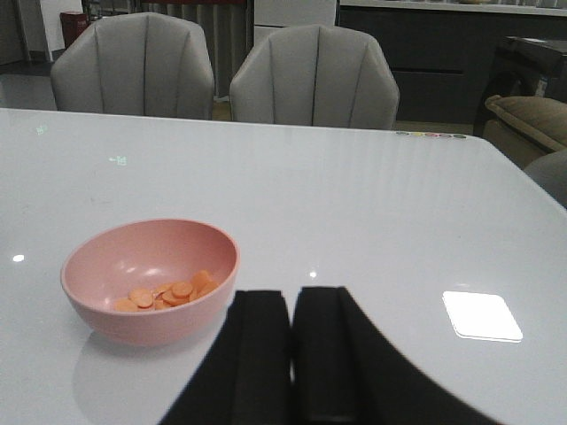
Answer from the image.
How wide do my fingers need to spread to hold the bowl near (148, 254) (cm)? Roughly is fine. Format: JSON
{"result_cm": 12}
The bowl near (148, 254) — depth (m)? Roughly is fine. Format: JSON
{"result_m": 0.41}
